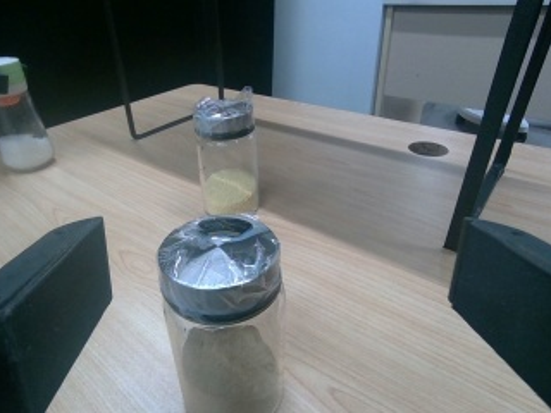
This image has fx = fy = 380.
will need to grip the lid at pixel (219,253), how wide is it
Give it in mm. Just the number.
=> 52
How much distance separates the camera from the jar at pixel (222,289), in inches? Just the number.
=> 6.0
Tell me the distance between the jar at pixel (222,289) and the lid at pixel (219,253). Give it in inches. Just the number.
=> 0.8
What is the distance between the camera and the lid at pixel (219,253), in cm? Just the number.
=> 16.8
